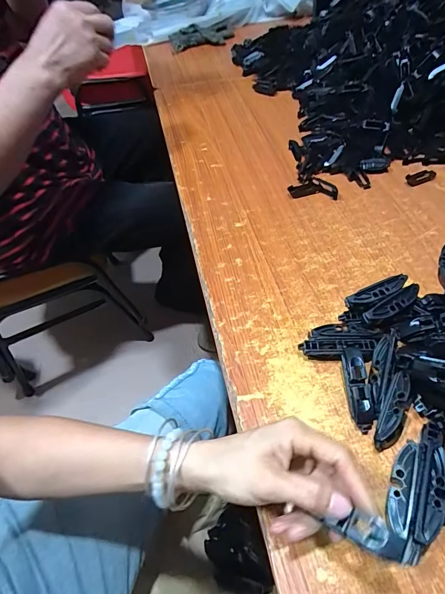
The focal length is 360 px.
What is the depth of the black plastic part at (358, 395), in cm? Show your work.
Edges: (348, 347), (366, 434)
Real size ≈ 8.4 cm
Size in the image = √((366 - 348)² + (434 - 347)²) = 89 px
Distance = focal length × real size / size in the image = 360 × 8.4 / 89 = 34.0 cm
